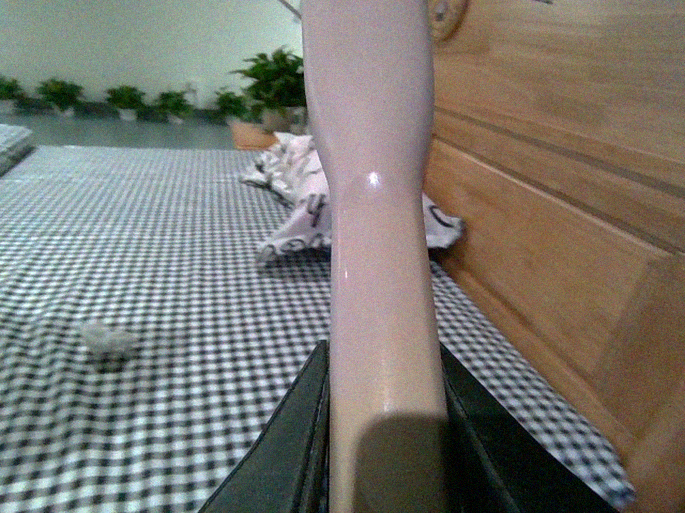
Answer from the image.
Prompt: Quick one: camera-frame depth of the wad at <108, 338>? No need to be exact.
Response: 0.58 meters

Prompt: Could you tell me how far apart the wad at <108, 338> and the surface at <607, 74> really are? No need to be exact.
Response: 0.78 meters

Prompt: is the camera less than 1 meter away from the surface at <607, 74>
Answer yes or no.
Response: Yes

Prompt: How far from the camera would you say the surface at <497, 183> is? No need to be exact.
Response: 0.80 meters

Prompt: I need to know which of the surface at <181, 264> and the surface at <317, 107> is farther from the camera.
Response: The surface at <181, 264>

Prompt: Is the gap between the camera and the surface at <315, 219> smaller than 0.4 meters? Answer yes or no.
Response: No

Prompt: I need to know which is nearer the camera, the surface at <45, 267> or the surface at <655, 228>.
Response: The surface at <655, 228>

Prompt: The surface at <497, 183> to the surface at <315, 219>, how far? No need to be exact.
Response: 0.35 meters

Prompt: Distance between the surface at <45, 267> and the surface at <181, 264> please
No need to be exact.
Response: 0.22 meters

